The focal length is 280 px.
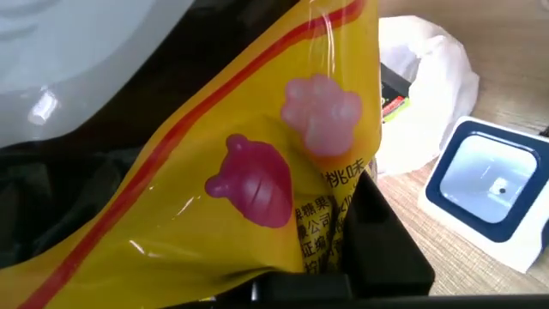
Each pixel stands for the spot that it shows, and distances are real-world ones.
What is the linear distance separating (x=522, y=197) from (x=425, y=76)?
161 mm

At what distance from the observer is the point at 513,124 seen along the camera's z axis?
11.82 inches

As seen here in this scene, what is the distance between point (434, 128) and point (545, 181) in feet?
0.42

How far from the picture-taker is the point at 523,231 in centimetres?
22.9

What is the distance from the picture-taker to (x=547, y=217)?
22.5 centimetres

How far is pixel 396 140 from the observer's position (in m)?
0.33

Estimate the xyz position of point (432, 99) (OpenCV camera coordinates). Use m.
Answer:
(0.187, -0.067, 0.327)

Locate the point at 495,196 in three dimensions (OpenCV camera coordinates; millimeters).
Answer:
(192, 35, 240)

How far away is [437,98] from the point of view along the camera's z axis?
32.7 cm

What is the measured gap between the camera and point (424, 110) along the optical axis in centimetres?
33.1

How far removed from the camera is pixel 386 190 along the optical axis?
406 millimetres

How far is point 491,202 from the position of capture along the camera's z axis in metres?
0.24

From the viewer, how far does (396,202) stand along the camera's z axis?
1.265 ft

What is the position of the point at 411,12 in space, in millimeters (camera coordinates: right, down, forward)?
(245, -255, 493)
